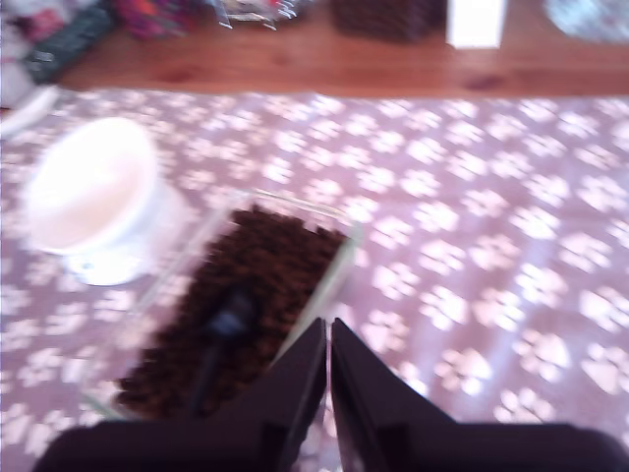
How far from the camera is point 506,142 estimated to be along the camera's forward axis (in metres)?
0.418

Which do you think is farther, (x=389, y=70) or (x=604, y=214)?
(x=389, y=70)

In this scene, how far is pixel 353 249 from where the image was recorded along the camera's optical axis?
12.19 inches

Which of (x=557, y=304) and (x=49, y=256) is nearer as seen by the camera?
(x=557, y=304)

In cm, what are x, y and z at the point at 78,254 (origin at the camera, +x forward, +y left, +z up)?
(36.0, 19.6, -1.3)

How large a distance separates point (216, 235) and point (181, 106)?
0.297 m

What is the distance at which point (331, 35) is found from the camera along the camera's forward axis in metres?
0.620

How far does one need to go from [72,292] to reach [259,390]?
0.376 metres

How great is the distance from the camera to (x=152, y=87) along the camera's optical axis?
2.035ft

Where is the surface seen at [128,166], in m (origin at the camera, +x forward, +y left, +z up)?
(0.412, 0.178, 0.066)

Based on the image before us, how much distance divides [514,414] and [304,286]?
15.1 centimetres

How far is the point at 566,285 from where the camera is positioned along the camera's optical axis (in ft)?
1.033

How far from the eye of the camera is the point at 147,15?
2.278ft

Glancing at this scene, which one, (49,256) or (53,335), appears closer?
(53,335)

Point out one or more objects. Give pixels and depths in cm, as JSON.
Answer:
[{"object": "spoon", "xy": [221, 329], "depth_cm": 27.9}]

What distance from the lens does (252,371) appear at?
27.1 centimetres

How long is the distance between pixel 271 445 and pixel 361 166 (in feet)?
1.274

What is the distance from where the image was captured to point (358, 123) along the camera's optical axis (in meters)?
0.479
